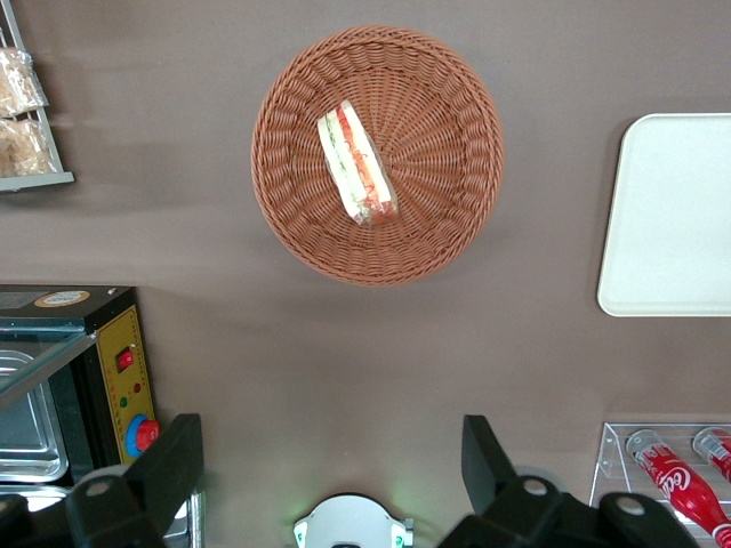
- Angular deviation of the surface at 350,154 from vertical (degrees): 47
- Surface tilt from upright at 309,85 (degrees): 30
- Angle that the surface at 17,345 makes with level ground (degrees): 10
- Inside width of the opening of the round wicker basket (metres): 0.274
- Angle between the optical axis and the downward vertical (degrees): 17
